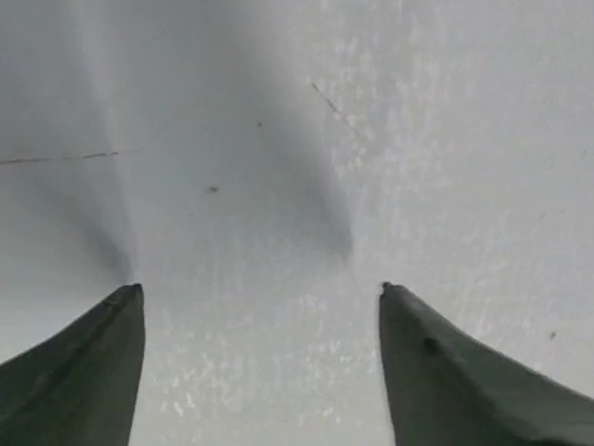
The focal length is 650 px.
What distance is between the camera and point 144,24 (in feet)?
0.40

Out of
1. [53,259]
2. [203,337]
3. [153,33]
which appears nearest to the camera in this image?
[153,33]

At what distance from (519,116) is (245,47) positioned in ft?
0.22

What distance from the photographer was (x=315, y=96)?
13.7cm

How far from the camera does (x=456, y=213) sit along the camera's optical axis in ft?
0.54

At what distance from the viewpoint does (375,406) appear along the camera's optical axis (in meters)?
0.20

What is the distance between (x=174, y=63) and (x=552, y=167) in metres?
0.10

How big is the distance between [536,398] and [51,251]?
0.11 meters

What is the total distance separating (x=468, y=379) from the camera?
92mm

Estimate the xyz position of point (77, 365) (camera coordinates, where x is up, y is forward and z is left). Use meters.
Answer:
(-0.021, 0.096, 0.033)

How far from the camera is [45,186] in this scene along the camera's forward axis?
0.441 ft

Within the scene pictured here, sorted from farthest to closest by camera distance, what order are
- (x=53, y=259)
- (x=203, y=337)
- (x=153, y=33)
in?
(x=203, y=337) > (x=53, y=259) > (x=153, y=33)

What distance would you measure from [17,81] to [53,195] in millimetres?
26

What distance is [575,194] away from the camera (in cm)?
17.0

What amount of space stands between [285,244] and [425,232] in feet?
0.12

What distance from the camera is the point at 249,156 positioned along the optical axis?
142 millimetres

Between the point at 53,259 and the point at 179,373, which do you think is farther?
the point at 179,373

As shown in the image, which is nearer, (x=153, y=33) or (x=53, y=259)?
(x=153, y=33)

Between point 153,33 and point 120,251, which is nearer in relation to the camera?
point 153,33

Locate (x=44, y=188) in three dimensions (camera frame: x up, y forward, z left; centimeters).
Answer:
(0.7, 13.5, 5.4)

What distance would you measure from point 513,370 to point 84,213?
0.09 metres

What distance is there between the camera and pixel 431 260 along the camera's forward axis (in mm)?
172

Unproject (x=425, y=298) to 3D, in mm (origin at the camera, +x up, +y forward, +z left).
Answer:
(-20, 179, -35)
